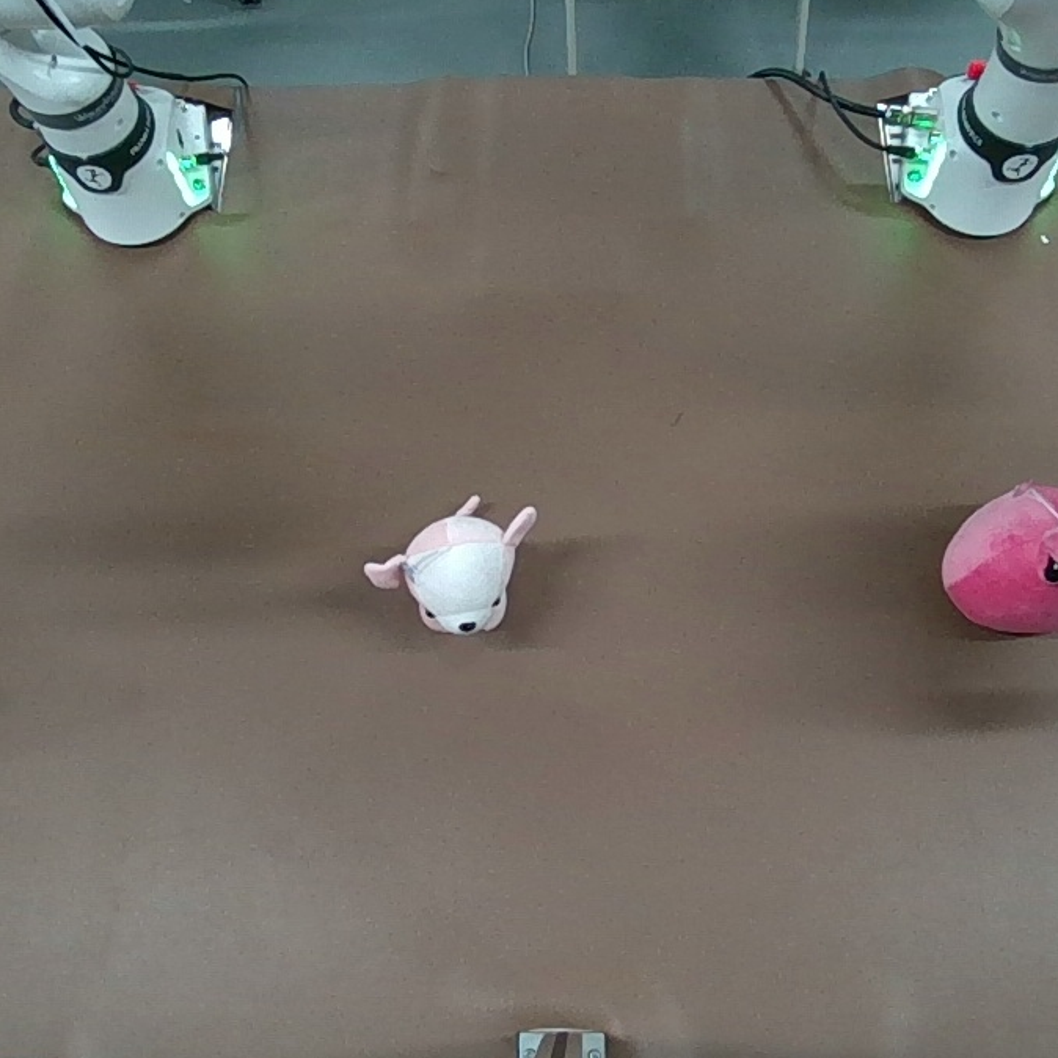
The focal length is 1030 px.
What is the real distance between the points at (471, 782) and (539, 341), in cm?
52.2
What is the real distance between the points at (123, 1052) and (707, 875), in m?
0.577
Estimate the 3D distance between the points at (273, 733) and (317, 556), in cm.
19.9
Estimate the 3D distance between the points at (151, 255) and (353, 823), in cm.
75.4
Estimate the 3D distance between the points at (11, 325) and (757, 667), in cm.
97.1
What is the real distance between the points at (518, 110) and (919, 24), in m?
1.618
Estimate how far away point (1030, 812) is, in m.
1.035
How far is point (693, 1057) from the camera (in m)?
0.956
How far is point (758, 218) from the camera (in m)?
1.292
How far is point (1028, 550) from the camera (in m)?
0.981
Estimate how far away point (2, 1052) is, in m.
0.969
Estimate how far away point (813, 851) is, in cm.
102.4
